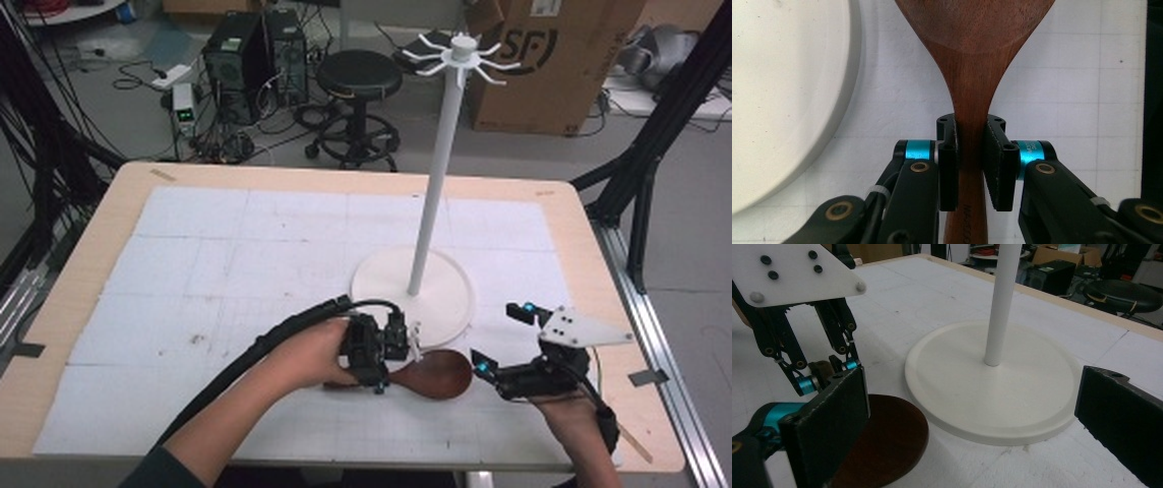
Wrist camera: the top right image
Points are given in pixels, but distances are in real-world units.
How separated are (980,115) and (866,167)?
0.239ft

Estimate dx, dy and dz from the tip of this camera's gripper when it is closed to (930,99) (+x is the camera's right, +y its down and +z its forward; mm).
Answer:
(-19, -20, 9)

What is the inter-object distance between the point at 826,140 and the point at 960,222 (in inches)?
3.24

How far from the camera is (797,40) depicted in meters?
0.109

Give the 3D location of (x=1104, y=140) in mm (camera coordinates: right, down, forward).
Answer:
(90, 11, 126)

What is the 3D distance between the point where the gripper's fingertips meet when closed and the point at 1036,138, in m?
0.042

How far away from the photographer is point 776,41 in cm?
10.8

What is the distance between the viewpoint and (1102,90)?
0.125 metres

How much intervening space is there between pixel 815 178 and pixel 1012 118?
115mm

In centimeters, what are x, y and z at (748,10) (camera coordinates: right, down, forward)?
(-9.7, -5.5, 10.8)

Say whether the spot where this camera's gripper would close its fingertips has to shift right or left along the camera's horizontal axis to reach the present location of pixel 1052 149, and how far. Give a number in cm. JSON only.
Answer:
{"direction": "right", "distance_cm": 2.5}

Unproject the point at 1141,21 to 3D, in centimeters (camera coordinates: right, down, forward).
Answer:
(11.0, -5.7, 12.4)

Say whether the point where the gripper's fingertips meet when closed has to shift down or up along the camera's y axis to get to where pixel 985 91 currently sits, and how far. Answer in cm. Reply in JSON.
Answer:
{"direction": "up", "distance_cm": 1.9}

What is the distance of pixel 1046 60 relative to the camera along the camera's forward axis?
0.405 ft

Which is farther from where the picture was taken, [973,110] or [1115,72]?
[1115,72]

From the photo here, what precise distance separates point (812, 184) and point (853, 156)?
28mm

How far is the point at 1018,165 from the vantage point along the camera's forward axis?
71mm

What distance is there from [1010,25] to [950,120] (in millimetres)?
42

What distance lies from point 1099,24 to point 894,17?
11.5 centimetres

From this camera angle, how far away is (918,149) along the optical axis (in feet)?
0.244

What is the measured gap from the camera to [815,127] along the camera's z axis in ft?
0.361

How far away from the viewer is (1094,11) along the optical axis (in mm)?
123

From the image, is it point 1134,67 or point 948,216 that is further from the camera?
point 1134,67

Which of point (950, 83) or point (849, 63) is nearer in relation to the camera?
point (950, 83)

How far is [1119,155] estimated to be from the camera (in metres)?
0.127
